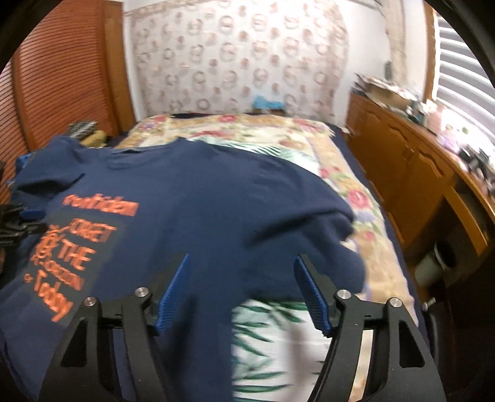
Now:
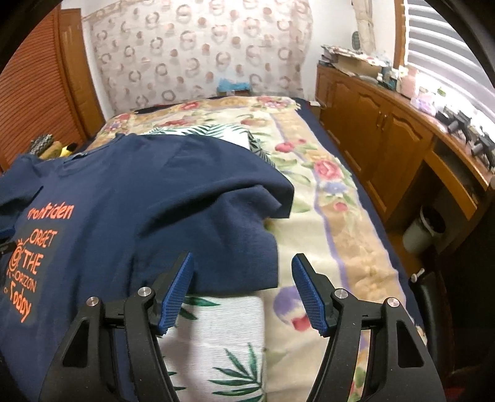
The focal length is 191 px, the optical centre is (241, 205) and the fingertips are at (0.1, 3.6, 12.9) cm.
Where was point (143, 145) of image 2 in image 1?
[216, 156]
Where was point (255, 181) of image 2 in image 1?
[336, 209]
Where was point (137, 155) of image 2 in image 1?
[211, 165]
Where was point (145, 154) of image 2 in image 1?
[220, 165]
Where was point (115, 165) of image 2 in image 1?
[188, 170]
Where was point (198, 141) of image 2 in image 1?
[277, 164]
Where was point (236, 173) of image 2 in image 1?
[319, 200]
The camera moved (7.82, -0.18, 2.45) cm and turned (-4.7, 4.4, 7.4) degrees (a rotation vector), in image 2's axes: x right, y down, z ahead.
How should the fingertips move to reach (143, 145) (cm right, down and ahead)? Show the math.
Same point in image 1: (216, 156)
Lens distortion: too large to triangulate
Depth ≈ 25.7 cm
Right of the camera ≈ -15.1 cm
Down from the camera ≈ -9.2 cm
Offset = (right, down, depth) - fingertips = (-15.1, -9.2, 25.7) - (0.1, 3.6, 12.9) = (-15.2, -12.8, 12.8) cm
Would the fingertips close on that exact spot? no
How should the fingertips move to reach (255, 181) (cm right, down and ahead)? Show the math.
Same point in image 1: (336, 209)
Lens distortion: too large to triangulate
Depth ≈ 17.6 cm
Right of the camera = (x - centre x) * depth / focal length = (255 - 241) * 17.6 / 191 = 1.3 cm
Down from the camera = (y - centre y) * depth / focal length = (181 - 205) * 17.6 / 191 = -2.2 cm
Offset = (right, down, depth) - fingertips = (1.3, -2.2, 17.6) - (0.1, 3.6, 12.9) = (1.2, -5.8, 4.7) cm
Would the fingertips close on that exact spot? no
